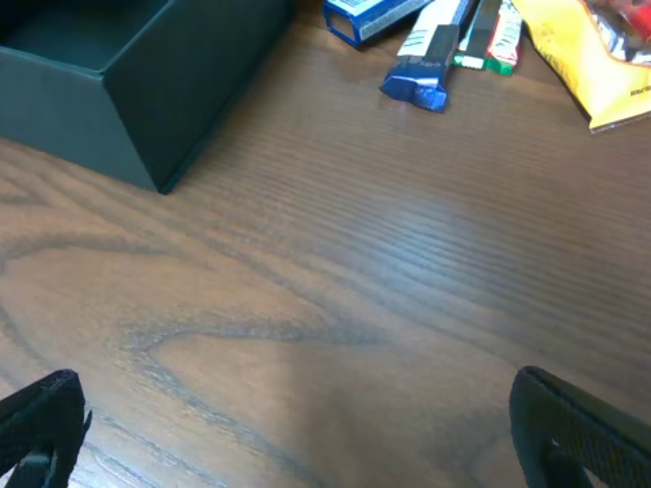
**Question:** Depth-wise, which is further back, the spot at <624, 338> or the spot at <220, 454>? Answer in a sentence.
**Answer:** That's the spot at <624, 338>.

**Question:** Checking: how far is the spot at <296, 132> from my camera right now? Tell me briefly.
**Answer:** 10.1 inches, roughly.

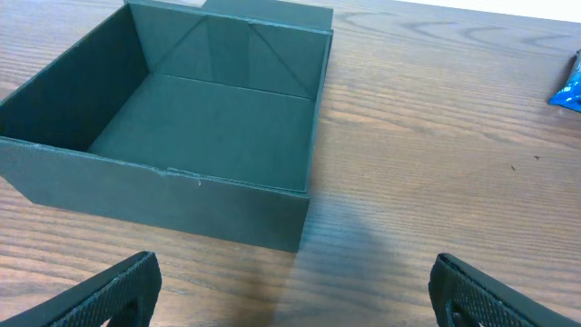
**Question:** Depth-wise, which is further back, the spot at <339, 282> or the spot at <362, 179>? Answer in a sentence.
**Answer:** That's the spot at <362, 179>.

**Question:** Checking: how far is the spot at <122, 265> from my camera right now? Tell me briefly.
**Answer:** 3.2 inches, roughly.

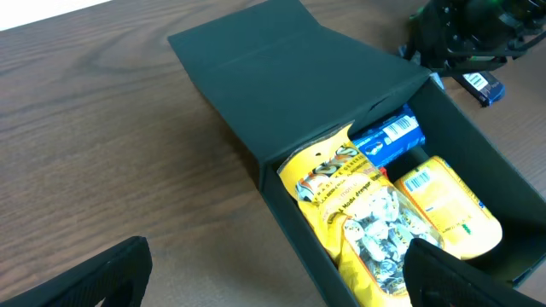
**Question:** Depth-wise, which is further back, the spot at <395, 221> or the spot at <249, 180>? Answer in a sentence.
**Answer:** That's the spot at <249, 180>.

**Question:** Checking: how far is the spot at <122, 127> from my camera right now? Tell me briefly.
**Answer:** 12.5 inches, roughly.

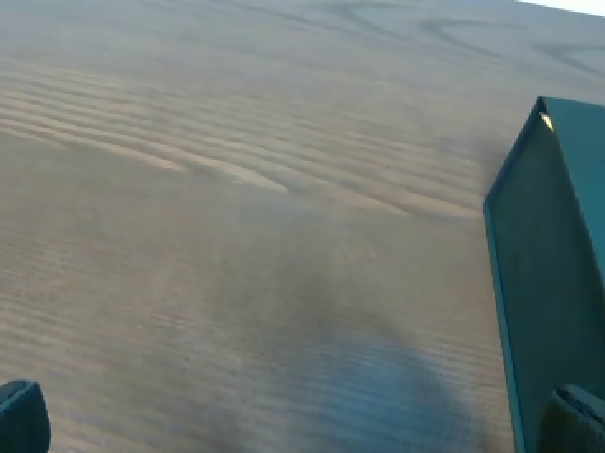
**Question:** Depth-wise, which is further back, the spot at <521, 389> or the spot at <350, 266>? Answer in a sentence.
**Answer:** That's the spot at <350, 266>.

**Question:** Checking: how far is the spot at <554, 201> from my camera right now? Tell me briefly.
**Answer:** 9.5 inches, roughly.

